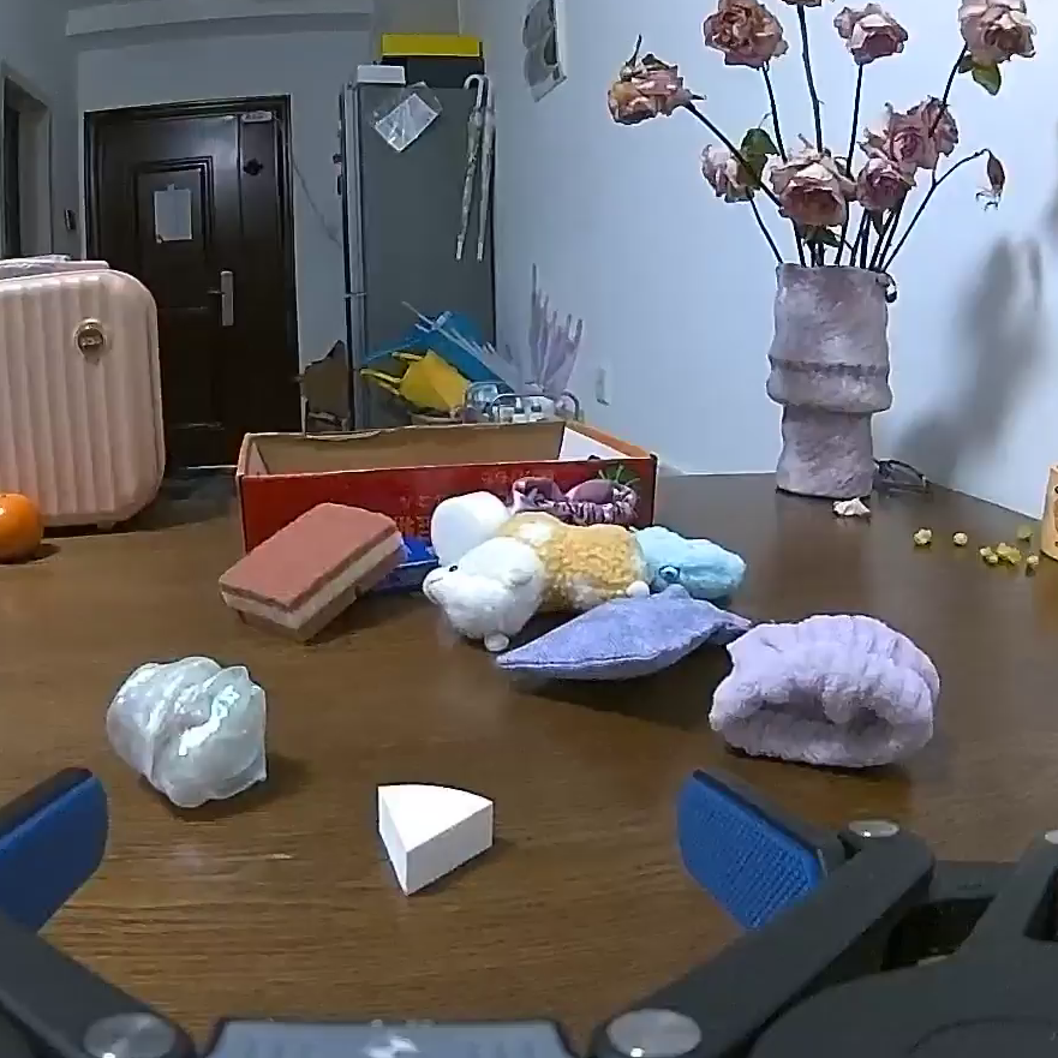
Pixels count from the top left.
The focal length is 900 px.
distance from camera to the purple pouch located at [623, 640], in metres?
approximately 0.418 m

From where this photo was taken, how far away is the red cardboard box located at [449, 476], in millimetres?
approximately 677 mm

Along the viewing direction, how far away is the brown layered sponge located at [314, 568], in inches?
approximately 21.2 in

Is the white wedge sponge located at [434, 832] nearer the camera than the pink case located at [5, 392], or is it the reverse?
the white wedge sponge

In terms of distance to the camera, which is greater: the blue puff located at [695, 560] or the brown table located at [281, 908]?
the blue puff

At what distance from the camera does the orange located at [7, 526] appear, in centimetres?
approximately 70.4 cm

